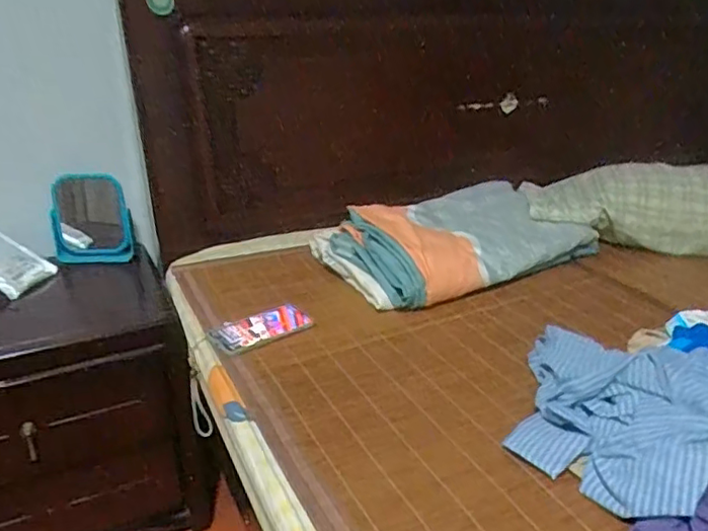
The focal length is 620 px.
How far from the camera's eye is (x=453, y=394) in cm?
88.0

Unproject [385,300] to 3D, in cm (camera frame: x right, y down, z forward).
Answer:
(5.5, 6.1, 108.4)

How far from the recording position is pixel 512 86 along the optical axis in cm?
154.1

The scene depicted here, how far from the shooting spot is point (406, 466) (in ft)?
2.436

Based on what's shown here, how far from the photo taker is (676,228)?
125.8 centimetres

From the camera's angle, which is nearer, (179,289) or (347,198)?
(179,289)

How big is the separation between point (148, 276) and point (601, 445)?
85.9 cm

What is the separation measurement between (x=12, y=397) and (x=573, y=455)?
812 mm

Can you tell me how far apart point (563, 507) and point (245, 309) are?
2.082ft

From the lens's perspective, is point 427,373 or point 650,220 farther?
point 650,220

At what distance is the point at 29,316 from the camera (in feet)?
3.735

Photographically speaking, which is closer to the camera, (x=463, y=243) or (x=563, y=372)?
(x=563, y=372)

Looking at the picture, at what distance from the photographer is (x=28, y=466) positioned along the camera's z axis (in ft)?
3.363

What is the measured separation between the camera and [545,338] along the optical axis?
2.971ft

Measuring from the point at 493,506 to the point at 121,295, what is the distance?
791mm

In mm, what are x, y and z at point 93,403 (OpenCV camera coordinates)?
(-419, 223, 1022)

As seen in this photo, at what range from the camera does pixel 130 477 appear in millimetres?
1127

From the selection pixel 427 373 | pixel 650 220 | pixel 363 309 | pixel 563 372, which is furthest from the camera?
pixel 650 220

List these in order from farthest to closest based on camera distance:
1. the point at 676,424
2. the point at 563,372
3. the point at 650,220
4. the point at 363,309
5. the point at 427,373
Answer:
1. the point at 650,220
2. the point at 363,309
3. the point at 427,373
4. the point at 563,372
5. the point at 676,424

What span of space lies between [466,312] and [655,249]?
1.634ft

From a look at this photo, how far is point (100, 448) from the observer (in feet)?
3.530

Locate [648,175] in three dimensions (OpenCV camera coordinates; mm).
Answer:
(643, -195, 1338)

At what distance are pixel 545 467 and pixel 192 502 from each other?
2.424 ft
